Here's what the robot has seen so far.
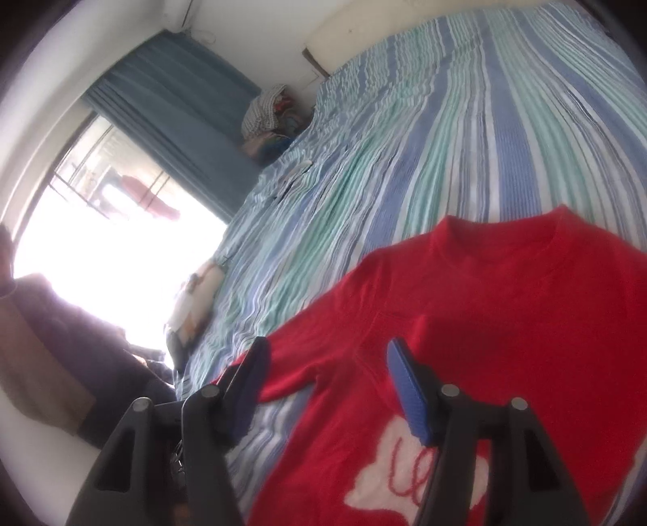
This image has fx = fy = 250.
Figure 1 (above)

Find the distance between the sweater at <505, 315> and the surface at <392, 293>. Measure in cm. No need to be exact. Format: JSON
{"result_cm": 13}

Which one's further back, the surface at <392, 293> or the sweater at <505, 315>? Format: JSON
{"result": "surface at <392, 293>"}

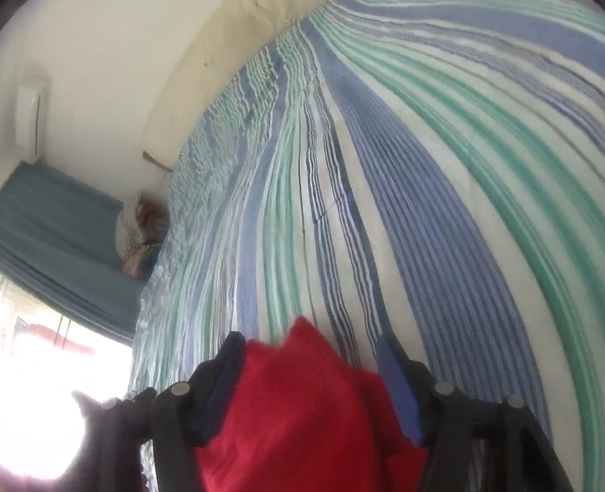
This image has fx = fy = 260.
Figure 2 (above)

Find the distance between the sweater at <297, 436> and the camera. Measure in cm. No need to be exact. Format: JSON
{"result_cm": 12}

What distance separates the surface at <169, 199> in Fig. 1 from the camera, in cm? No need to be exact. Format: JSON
{"result_cm": 207}

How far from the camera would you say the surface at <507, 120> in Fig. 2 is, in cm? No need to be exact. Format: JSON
{"result_cm": 11}

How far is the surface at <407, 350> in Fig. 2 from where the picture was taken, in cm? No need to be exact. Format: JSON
{"result_cm": 12}

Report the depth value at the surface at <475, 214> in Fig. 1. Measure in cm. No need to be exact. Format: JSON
{"result_cm": 24}

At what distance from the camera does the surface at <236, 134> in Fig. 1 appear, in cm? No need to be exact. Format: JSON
{"result_cm": 178}

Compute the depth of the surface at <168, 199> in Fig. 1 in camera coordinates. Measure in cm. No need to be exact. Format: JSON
{"result_cm": 206}

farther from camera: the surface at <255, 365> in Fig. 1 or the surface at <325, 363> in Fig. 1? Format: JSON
{"result": "surface at <325, 363> in Fig. 1"}

